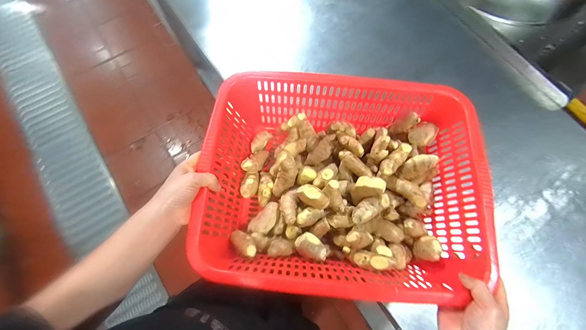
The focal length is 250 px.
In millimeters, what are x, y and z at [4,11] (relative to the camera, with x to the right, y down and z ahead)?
(-1951, -1034, 1693)

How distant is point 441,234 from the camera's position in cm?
42.5

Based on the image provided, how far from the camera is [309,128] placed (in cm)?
50.2

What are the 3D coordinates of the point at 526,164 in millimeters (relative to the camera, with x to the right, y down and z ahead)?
(493, -2, 528)

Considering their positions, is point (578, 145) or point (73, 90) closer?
point (578, 145)

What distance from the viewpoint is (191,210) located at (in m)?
0.356

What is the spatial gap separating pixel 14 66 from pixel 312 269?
7.350ft

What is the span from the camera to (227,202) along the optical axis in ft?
1.415

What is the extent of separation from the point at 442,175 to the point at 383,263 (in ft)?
0.645

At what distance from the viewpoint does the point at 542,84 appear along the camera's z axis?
22.70 inches

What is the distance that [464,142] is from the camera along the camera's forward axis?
0.405 m

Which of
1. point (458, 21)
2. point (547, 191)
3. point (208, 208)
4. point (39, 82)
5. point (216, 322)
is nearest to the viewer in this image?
point (216, 322)

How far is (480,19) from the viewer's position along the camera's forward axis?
0.641 metres

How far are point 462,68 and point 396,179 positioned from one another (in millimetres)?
385

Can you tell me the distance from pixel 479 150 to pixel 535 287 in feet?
1.004

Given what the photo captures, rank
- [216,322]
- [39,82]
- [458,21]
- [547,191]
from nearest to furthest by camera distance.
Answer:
1. [216,322]
2. [547,191]
3. [458,21]
4. [39,82]

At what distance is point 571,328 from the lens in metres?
0.437

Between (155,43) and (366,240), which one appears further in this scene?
(155,43)

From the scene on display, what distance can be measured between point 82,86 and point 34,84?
25.3 centimetres

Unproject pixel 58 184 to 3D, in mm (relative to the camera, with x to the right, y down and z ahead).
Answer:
(-1258, 103, 1344)

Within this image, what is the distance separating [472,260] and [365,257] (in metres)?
0.153

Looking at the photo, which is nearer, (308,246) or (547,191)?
(308,246)

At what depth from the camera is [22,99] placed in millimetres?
1473
